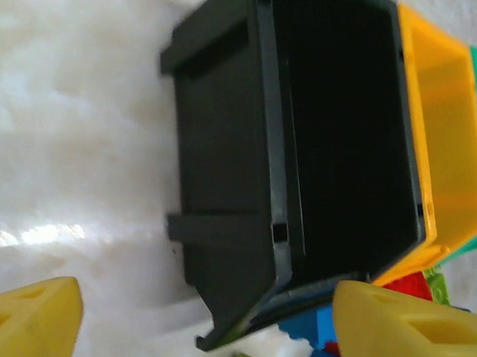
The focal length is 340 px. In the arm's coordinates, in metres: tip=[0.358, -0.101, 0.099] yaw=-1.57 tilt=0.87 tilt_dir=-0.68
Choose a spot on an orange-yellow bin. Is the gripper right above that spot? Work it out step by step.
Orange-yellow bin: pixel (438, 60)
Going straight down, the gripper lands at: (99, 270)
Gap right in the picture ≈ 0.238 m
Gap up in the picture ≈ 0.155 m
Picture right, in the arm's axes = (cos(yaw), sin(yaw)) = (cos(-1.57), sin(-1.57)) = (0.001, -1.000)
Picture up, in the arm's axes = (-sin(yaw), cos(yaw)) = (1.000, 0.001)
Move = gap right * picture right + gap up * picture up = 0.238 * (0.001, -1.000) + 0.155 * (1.000, 0.001) = (0.155, -0.238) m
New position = tip + move = (0.358, -0.101) + (0.155, -0.238) = (0.513, -0.339) m
Length of the move = sqrt(0.155^2 + (-0.238)^2) = 0.284 m
Lined up (within 0.02 m)? 0.284 >= 0.02, so no
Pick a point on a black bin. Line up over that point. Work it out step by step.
Black bin: pixel (301, 200)
Going straight down, the gripper lands at: (99, 270)
Gap right in the picture ≈ 0.141 m
Gap up in the picture ≈ 0.042 m
Picture right, in the arm's axes = (cos(yaw), sin(yaw)) = (cos(-1.57), sin(-1.57)) = (0.001, -1.000)
Picture up, in the arm's axes = (-sin(yaw), cos(yaw)) = (1.000, 0.001)
Move = gap right * picture right + gap up * picture up = 0.141 * (0.001, -1.000) + 0.042 * (1.000, 0.001) = (0.042, -0.141) m
New position = tip + move = (0.358, -0.101) + (0.042, -0.141) = (0.400, -0.242) m
Length of the move = sqrt(0.042^2 + (-0.141)^2) = 0.147 m
Lined up before moving (within 0.02 m)? 0.147 >= 0.02, so no
